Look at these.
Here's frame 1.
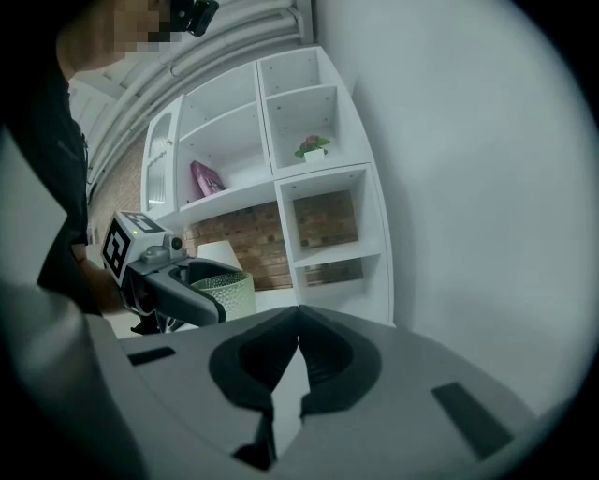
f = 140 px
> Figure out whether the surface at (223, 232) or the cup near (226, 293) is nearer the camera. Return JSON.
{"result": "cup near (226, 293)"}
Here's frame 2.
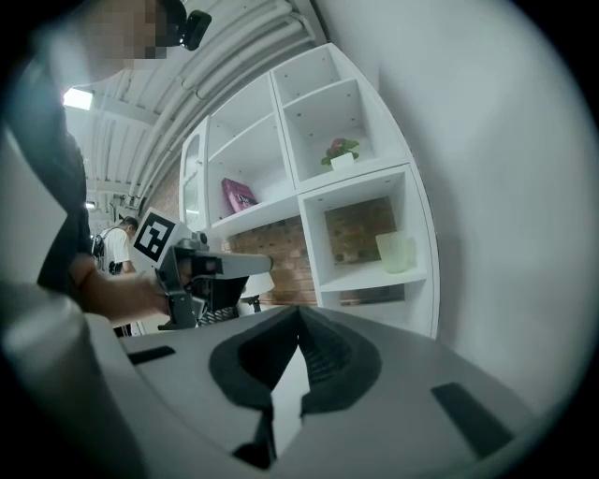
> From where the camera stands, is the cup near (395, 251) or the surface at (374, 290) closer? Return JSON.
{"result": "cup near (395, 251)"}
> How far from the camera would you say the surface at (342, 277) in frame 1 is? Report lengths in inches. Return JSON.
{"result_in": 27.7}
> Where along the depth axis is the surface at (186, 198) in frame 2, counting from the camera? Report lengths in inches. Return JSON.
{"result_in": 24.3}
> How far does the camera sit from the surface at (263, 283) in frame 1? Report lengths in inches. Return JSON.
{"result_in": 29.3}
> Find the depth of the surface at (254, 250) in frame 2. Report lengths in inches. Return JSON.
{"result_in": 32.4}
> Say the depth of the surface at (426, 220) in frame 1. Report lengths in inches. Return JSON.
{"result_in": 14.2}
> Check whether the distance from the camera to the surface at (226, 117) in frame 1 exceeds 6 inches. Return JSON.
{"result": true}
